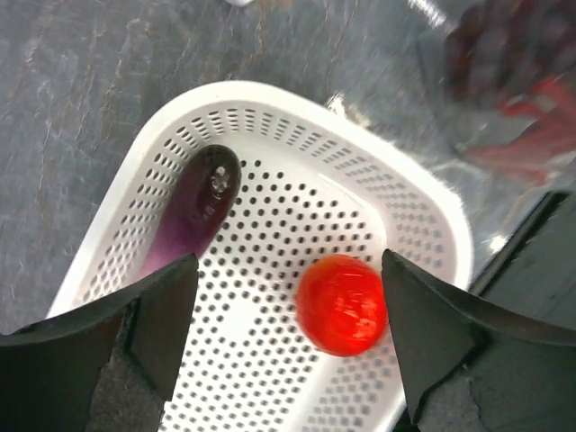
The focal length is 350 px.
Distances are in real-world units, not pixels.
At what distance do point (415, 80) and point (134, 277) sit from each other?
29.3cm

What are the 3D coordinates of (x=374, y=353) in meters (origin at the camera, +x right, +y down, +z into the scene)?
(0.067, 0.111, 0.287)

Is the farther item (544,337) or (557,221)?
(557,221)

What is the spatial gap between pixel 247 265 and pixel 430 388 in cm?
23.0

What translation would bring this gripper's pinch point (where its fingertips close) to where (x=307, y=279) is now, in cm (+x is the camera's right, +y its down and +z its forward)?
(1.3, 3.0, 12.8)

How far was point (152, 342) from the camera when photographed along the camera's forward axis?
96mm

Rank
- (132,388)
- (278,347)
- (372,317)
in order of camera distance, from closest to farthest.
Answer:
(132,388) → (372,317) → (278,347)

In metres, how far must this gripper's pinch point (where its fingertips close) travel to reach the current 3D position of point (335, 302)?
0.120

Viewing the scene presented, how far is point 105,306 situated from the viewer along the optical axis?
0.090m

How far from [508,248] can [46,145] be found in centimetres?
42.5

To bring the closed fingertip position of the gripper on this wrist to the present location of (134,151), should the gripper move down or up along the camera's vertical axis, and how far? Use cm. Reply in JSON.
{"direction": "up", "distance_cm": 5.7}

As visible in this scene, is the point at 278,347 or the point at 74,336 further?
the point at 278,347

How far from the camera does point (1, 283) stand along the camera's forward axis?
0.953 ft

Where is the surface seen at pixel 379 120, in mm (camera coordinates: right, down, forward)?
(75, -85, 308)

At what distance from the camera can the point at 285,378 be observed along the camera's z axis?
0.329 m

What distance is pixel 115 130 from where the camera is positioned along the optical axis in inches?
11.14

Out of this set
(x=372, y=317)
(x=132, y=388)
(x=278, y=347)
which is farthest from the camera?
(x=278, y=347)

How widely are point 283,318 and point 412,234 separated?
0.138 metres

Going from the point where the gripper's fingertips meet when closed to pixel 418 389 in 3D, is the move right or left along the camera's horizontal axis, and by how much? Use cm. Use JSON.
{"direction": "right", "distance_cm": 3.7}

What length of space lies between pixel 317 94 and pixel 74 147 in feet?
0.666

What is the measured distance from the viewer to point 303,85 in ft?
0.970

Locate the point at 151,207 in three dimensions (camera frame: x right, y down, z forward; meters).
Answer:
(-0.106, -0.007, 0.262)

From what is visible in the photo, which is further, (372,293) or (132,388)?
(372,293)

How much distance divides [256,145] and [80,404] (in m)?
0.244

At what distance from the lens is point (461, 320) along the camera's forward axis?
3.11 inches

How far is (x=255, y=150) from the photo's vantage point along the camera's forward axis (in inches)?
11.50

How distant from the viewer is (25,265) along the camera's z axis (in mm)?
291
